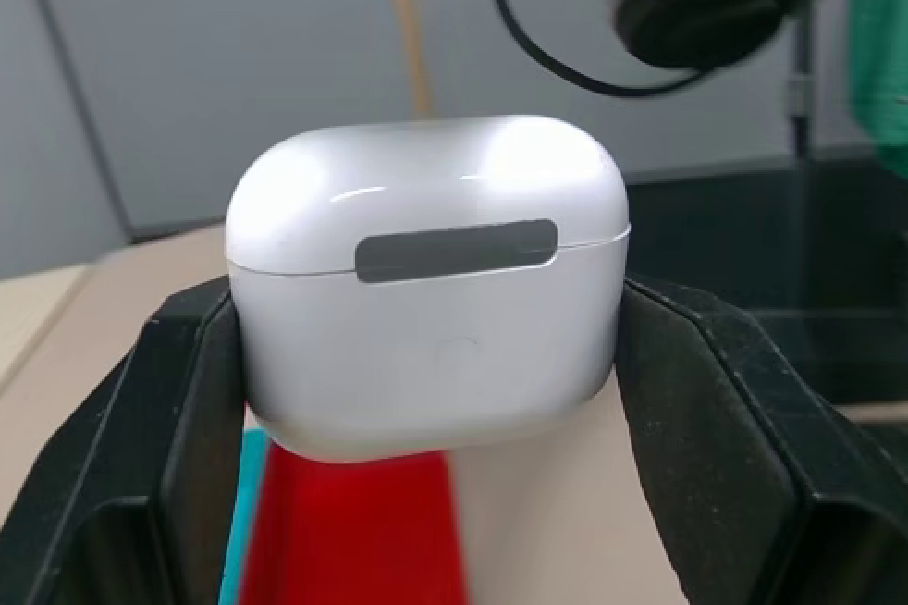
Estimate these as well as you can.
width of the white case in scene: 4.7 centimeters
